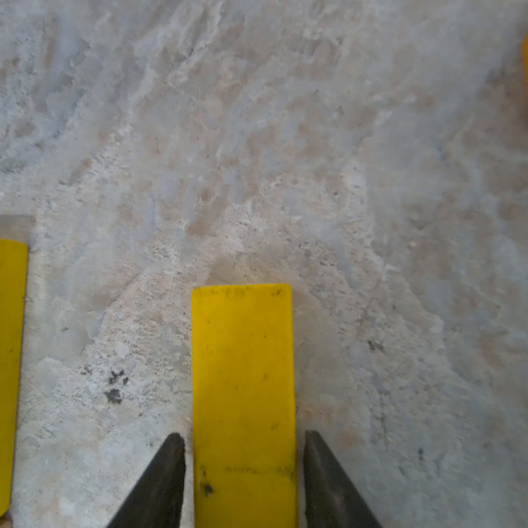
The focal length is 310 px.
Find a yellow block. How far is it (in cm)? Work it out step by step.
Location: (242, 317)
Edges: (193, 407), (294, 405)
Span in pixels = √((294 − 193)² + (407 − 405)²) = 101 px
True span ≈ 2.9 cm
Distance = focal length × true span ÷ span in pixels = 310 × 2.9 ÷ 101 = 8.9 cm
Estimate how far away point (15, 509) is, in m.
0.113
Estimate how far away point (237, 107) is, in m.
0.113
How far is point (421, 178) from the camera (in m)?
0.102
